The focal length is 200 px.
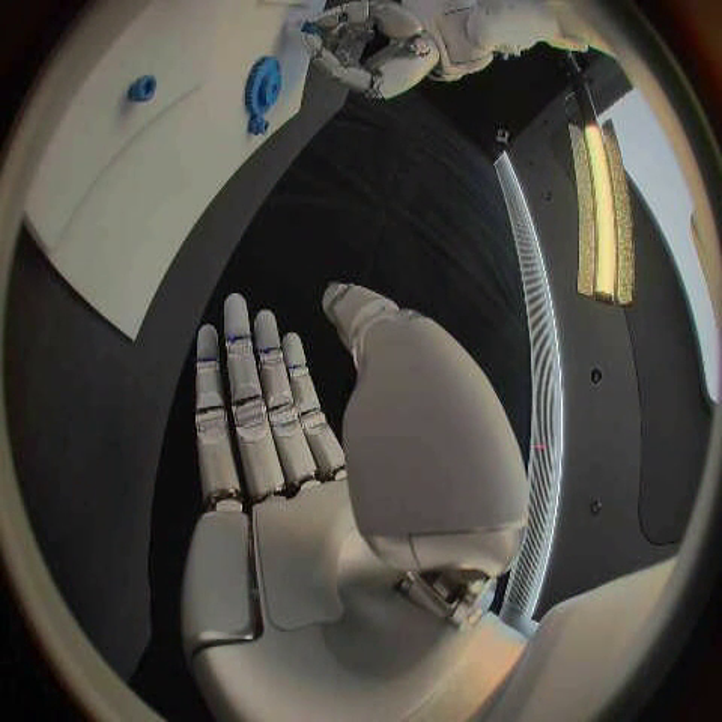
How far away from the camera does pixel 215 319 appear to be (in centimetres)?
24.8

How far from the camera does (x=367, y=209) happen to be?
365 millimetres

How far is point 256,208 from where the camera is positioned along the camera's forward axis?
295 millimetres

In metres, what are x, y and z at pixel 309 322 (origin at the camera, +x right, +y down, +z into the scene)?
(-0.069, -0.043, 0.288)

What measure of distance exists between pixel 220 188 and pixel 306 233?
161mm

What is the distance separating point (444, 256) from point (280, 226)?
0.34 meters

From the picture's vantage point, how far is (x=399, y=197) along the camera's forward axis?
401mm

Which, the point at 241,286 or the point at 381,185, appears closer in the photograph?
the point at 241,286

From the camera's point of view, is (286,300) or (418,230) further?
(418,230)

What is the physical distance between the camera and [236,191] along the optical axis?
0.21m

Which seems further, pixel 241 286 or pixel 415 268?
pixel 415 268

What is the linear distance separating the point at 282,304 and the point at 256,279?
0.05 meters

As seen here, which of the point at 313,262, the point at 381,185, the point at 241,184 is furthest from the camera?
the point at 381,185

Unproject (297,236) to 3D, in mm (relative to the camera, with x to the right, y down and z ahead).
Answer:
(-100, -165, 310)

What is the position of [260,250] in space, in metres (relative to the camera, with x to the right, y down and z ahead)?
(-0.154, -0.140, 0.288)

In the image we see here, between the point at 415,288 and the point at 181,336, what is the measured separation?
38.5cm

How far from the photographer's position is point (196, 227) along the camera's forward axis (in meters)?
0.16

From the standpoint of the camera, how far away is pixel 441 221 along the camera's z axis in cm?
43.0

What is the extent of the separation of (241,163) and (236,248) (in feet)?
0.38

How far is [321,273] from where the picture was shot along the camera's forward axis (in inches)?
12.18

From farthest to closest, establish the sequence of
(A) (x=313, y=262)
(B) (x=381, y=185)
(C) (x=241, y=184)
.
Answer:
(B) (x=381, y=185), (A) (x=313, y=262), (C) (x=241, y=184)

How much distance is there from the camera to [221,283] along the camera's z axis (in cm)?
25.9

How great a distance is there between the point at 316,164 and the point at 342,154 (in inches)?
3.06
